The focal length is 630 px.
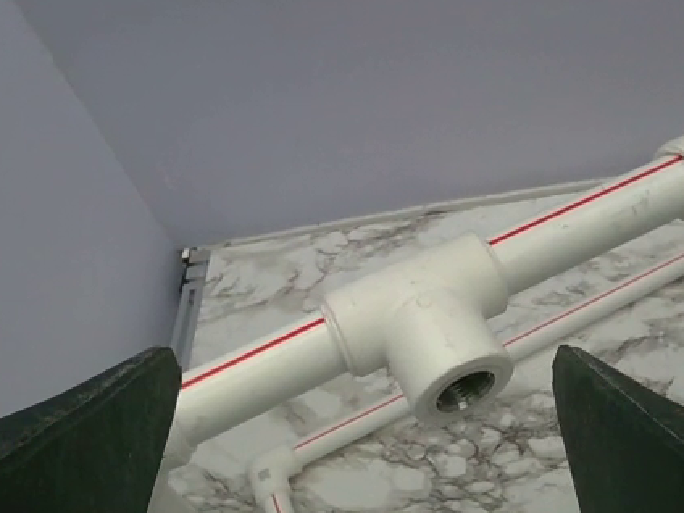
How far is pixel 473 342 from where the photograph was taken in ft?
0.61

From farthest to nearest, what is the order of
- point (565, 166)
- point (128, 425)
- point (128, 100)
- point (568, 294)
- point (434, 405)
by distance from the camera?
1. point (565, 166)
2. point (128, 100)
3. point (568, 294)
4. point (434, 405)
5. point (128, 425)

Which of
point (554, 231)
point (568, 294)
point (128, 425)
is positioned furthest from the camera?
point (568, 294)

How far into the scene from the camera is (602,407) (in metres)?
0.11

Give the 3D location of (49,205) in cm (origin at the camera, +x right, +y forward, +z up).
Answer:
(-28.4, 64.1, 4.9)

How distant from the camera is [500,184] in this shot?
805 millimetres

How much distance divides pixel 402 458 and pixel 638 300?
29.8cm

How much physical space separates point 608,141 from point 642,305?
220mm

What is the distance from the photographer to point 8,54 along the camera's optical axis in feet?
2.03

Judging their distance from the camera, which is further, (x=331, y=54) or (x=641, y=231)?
(x=331, y=54)

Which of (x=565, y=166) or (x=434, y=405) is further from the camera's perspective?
(x=565, y=166)

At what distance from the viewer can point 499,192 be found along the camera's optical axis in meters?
0.81

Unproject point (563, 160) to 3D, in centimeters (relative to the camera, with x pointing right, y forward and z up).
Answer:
(27.7, 77.3, 12.0)

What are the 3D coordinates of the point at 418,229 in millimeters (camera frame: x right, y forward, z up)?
(98, 798, 33)

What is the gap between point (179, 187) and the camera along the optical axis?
0.82 meters

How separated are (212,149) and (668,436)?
736 millimetres

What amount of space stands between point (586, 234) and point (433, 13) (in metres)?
0.48

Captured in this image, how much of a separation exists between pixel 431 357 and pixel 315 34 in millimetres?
544

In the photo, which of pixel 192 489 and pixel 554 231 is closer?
pixel 554 231

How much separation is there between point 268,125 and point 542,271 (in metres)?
0.58

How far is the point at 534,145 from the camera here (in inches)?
29.82

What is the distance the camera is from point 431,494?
1.847 ft

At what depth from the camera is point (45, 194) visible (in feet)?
2.10
